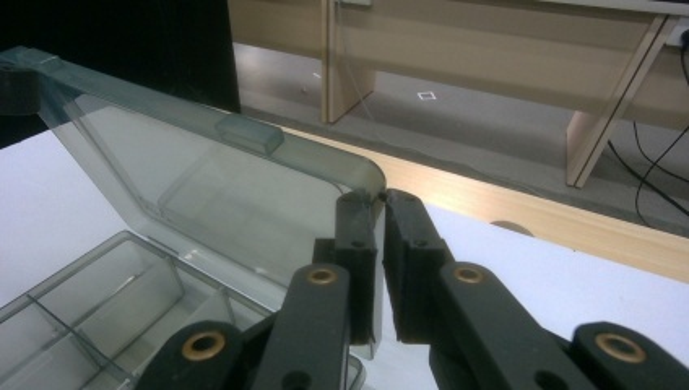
(1) What's the camera's distance to the lid at 220,177?
1: 4.5 cm
2: 34.6 cm
3: 17.5 cm
4: 8.9 cm
Solution: 3: 17.5 cm
(2) How far is pixel 164,234 from where the picture was taken?
1: 25.2 cm
2: 50.3 cm
Solution: 1: 25.2 cm
(3) So how far away from us is pixel 450,145 in this picture?
1: 253.5 cm
2: 169.9 cm
Solution: 2: 169.9 cm
(4) Tell me the distance from the viewpoint to pixel 364,82.
1: 318.0 cm
2: 197.2 cm
Solution: 2: 197.2 cm
(5) Checking: how far is pixel 662,31 from my camera right now?
1: 107.2 cm
2: 159.9 cm
Solution: 1: 107.2 cm
(6) Check which of pixel 122,275 and pixel 273,60 is farther from the camera.
1: pixel 273,60
2: pixel 122,275
Solution: 1: pixel 273,60
